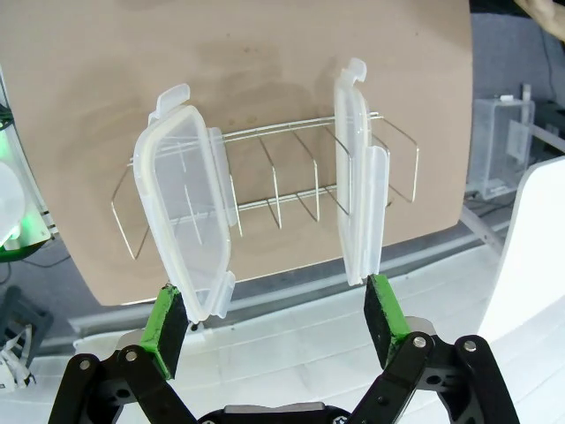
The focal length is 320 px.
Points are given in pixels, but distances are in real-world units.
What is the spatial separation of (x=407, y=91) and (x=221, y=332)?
5.090 feet

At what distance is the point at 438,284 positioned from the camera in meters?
1.683

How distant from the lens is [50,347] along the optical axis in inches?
62.27

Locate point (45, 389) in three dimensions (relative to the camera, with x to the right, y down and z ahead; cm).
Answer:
(-146.6, 104.6, 134.3)

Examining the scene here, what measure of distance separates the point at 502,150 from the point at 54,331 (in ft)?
9.478

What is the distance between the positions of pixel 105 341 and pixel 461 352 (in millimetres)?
1982

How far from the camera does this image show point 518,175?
1.471m

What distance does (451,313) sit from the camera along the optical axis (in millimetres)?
1481

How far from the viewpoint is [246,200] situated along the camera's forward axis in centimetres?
39.3

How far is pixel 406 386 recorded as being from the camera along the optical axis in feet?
0.247

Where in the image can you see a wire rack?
(277,190)

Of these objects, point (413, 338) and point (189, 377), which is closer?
point (413, 338)

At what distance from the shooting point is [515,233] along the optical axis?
57.2 centimetres

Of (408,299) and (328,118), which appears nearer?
(328,118)

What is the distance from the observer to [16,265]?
4.321ft

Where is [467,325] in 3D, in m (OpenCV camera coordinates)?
(0.921, 0.549, 1.385)

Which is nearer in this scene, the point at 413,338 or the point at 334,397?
the point at 413,338

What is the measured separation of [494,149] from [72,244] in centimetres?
185.4
